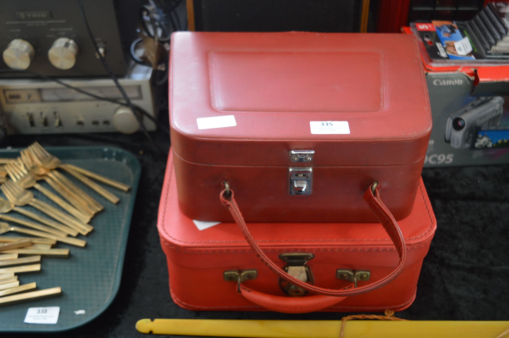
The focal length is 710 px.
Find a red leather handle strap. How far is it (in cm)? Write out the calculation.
Location: (374, 208)
Edge pixels: (245, 237), (405, 250)
Apparent size = sqrt((405 - 245)^2 + (250 - 237)^2) = 161 px
Actual size: about 16.8 cm
Distance = focal length * actual size / apparent size = 710 * 16.8 / 161 = 74.1 cm
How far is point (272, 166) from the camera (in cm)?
75.7
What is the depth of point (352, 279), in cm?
82.1
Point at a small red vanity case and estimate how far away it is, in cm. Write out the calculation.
Location: (298, 255)
Edge pixels: (168, 258), (420, 262)
Apparent size = sqrt((420 - 168)^2 + (262 - 258)^2) = 252 px
Actual size: about 28.9 cm
Distance = focal length * actual size / apparent size = 710 * 28.9 / 252 = 81.4 cm
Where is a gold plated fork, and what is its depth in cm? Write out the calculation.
Location: (88, 173)
Edge pixels: (28, 147), (128, 189)
Apparent size = sqrt((128 - 28)^2 + (189 - 147)^2) = 108 px
Actual size: about 15.2 cm
Distance = focal length * actual size / apparent size = 710 * 15.2 / 108 = 99.9 cm
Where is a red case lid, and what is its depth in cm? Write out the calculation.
Location: (298, 95)
Edge pixels: (169, 91), (428, 99)
Apparent size = sqrt((428 - 169)^2 + (99 - 91)^2) = 259 px
Actual size: about 28.3 cm
Distance = focal length * actual size / apparent size = 710 * 28.3 / 259 = 77.6 cm
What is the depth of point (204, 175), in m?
0.768
